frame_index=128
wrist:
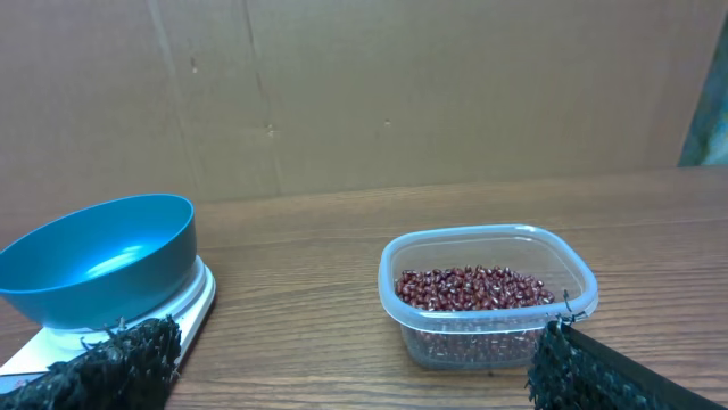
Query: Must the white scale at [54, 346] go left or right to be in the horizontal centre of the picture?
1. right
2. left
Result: 1.
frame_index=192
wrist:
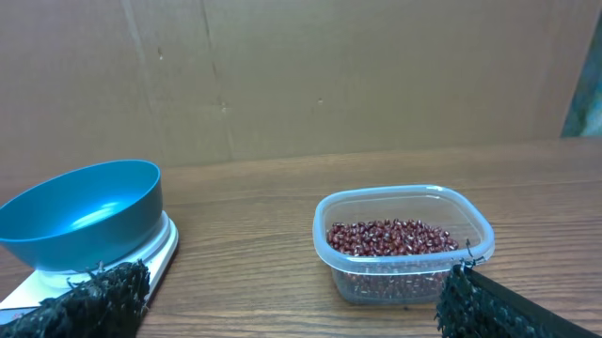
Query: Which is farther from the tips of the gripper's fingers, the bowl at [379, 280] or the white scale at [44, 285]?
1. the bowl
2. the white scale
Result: 2.
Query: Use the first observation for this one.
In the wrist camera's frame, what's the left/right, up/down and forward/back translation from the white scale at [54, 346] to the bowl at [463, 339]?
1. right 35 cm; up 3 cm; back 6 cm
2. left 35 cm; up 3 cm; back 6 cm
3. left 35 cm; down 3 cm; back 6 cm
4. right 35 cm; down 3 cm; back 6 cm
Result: 1.
